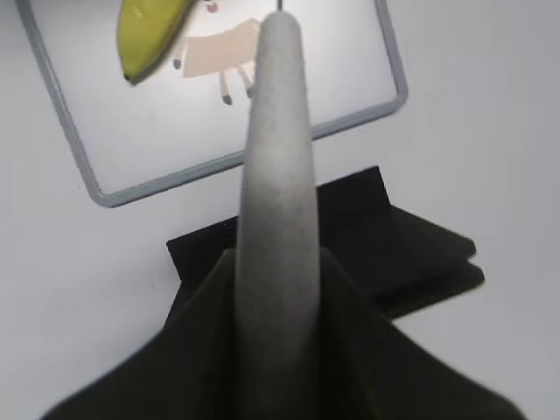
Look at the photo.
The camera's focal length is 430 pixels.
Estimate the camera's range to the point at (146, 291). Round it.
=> 30 cm.
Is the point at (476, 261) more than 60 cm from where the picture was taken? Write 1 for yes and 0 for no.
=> 0
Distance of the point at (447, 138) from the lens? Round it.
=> 30 cm.
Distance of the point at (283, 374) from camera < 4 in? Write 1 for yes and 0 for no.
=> 1
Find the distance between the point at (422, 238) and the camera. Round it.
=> 22 cm.
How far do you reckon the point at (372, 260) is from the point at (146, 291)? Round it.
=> 17 cm.
